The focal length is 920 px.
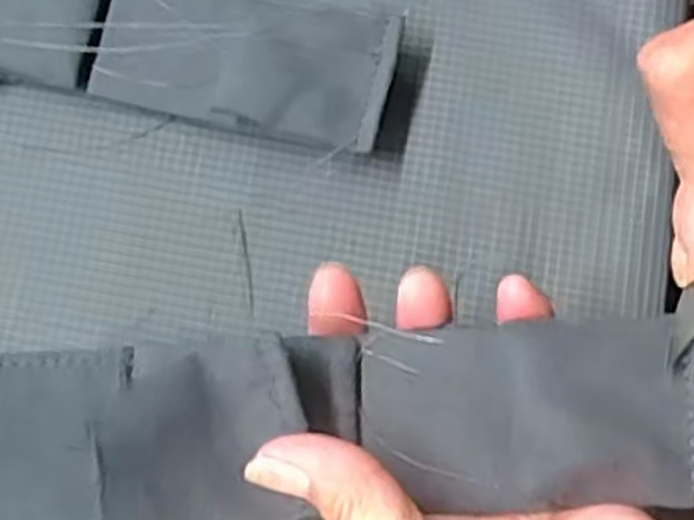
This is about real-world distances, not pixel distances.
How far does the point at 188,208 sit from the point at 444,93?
91mm

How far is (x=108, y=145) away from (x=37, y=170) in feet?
0.08

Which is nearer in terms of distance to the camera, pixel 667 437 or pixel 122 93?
pixel 667 437

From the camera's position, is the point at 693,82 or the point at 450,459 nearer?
the point at 693,82

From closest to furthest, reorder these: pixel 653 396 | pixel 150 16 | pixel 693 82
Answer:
pixel 693 82 → pixel 653 396 → pixel 150 16

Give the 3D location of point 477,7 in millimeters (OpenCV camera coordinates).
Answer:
(43, -84, 300)

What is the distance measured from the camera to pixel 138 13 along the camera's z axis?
292 millimetres

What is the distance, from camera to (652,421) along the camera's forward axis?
217 mm

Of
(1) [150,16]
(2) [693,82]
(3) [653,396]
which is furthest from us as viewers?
(1) [150,16]

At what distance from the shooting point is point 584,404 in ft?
0.71

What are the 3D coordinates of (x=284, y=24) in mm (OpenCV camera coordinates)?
(-19, -73, 285)

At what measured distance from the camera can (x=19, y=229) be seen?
306 mm

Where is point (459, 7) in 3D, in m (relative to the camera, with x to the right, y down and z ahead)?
(0.037, -0.083, 0.299)

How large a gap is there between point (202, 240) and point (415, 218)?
68 millimetres

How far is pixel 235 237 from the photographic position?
0.29m

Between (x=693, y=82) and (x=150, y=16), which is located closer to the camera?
(x=693, y=82)

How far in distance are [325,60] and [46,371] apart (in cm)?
12.0

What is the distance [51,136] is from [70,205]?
0.078 feet

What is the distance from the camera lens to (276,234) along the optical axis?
29.2cm

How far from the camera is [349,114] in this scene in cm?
28.0

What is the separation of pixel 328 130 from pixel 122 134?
0.07 meters

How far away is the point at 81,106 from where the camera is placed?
30.4 centimetres

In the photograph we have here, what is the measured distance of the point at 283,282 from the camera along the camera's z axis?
0.29m
